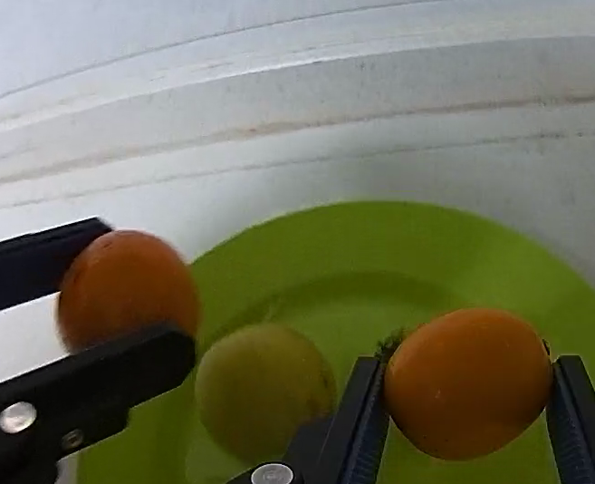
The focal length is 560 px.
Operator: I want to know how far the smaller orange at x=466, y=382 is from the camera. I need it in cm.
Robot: approximately 9.9 cm
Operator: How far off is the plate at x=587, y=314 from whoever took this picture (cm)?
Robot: approximately 18.2 cm
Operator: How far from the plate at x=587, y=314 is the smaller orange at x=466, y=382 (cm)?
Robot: approximately 11.1 cm
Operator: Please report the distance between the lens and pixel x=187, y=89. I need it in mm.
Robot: approximately 322 mm
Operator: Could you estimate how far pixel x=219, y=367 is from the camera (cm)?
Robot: approximately 18.5 cm
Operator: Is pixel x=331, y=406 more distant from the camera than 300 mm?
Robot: no
